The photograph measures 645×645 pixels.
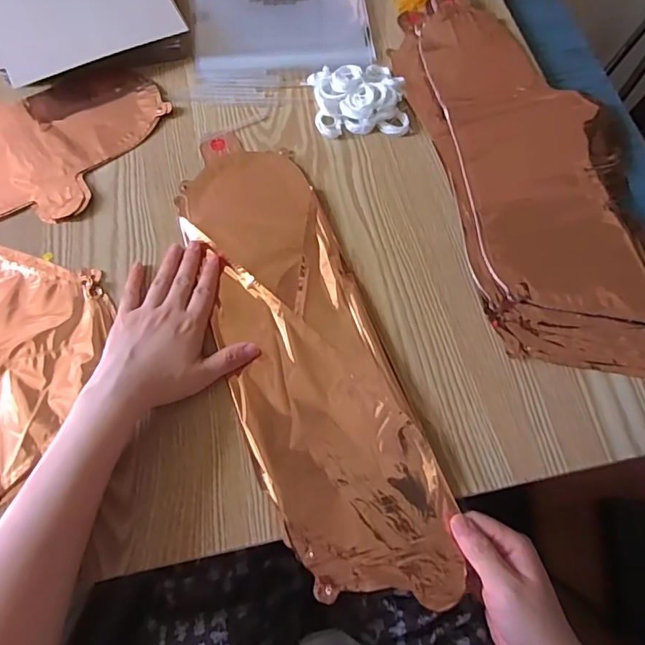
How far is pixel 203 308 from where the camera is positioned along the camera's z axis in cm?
41.7

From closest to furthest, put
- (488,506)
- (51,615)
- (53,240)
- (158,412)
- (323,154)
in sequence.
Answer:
1. (51,615)
2. (158,412)
3. (53,240)
4. (323,154)
5. (488,506)

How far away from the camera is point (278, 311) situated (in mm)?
431

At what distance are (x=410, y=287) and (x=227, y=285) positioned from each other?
6.63 inches

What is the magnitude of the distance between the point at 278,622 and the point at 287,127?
48.6cm

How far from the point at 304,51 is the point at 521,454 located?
1.569 feet

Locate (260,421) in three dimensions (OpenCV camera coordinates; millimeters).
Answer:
(-51, 78, 404)

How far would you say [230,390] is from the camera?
41.2 cm

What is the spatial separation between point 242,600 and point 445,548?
0.649ft

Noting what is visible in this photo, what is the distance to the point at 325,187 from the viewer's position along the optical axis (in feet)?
1.576

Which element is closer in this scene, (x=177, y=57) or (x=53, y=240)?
(x=53, y=240)

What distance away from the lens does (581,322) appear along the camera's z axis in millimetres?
449

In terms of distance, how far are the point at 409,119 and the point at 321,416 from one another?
12.80 inches

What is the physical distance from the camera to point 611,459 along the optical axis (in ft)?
1.369

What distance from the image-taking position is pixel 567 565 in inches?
28.13

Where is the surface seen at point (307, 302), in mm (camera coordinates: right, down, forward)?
(-14, -20, 435)

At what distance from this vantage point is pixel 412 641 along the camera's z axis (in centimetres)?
47.5

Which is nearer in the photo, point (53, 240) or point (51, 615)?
point (51, 615)

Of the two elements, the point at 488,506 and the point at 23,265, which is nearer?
the point at 23,265

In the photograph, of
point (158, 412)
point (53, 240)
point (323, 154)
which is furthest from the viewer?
point (323, 154)

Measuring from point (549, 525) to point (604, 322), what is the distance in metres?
0.396

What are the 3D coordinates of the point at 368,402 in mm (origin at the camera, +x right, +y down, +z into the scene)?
(36, 63, 410)

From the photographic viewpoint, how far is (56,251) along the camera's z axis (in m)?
0.445
